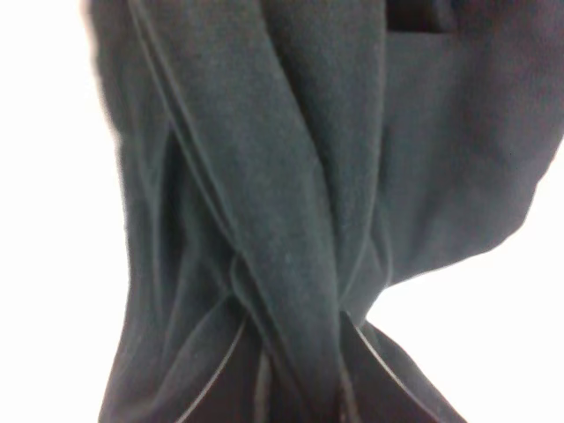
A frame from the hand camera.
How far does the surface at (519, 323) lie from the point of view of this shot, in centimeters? Its depth is about 31 centimeters.
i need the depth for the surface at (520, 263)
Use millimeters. Its depth is about 300 millimeters.
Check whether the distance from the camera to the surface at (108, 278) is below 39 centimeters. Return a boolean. true
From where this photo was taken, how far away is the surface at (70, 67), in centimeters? It's roughly 22 centimeters from the lens.
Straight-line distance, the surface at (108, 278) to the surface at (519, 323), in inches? ~9 inches
